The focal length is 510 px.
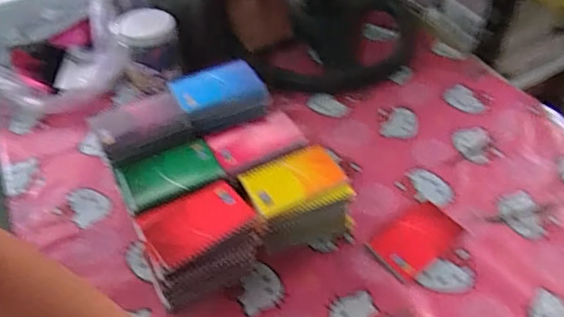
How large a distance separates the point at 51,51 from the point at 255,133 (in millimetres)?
495

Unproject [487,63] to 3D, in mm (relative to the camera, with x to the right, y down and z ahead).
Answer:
(423, -195, 1039)

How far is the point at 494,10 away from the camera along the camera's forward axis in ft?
3.21

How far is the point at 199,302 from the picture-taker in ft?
2.25

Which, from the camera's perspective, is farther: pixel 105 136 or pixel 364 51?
pixel 364 51

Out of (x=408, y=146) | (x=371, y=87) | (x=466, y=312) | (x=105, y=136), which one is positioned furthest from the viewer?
(x=371, y=87)

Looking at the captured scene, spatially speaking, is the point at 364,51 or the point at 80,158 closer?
the point at 80,158

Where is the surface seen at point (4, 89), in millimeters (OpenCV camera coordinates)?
(-516, -128, 941)

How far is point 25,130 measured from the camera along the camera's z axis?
3.092ft

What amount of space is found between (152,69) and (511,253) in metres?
0.66

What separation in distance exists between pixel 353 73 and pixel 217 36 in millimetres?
279

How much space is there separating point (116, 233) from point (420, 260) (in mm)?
450

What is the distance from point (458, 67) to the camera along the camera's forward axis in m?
1.04

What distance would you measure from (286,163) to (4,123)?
0.57 metres

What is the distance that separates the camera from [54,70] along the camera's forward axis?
3.247 ft

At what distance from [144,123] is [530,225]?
0.60 metres

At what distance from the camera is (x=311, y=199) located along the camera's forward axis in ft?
2.28

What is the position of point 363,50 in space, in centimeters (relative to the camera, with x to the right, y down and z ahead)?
(17.2, -22.8, 106.7)

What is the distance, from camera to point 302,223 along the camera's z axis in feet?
2.27

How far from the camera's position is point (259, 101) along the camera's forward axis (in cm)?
81.1

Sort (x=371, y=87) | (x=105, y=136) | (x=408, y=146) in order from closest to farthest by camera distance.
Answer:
(x=105, y=136), (x=408, y=146), (x=371, y=87)

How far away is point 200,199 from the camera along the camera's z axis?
68.4cm

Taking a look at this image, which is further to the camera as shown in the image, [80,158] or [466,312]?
[80,158]
